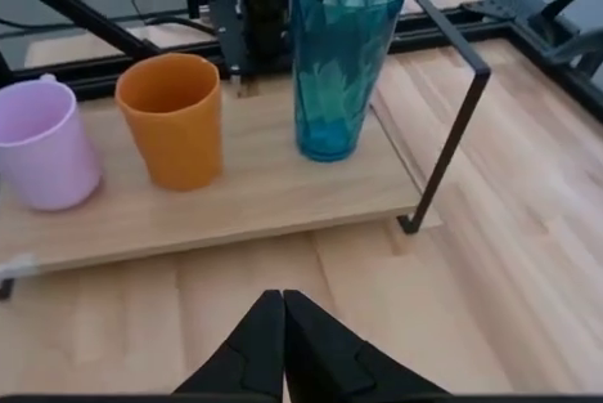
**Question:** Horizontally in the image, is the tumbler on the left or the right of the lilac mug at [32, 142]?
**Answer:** Right

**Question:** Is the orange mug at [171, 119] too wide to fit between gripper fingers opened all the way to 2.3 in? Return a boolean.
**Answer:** True

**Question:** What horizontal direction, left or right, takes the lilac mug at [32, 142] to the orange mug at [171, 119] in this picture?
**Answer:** Right

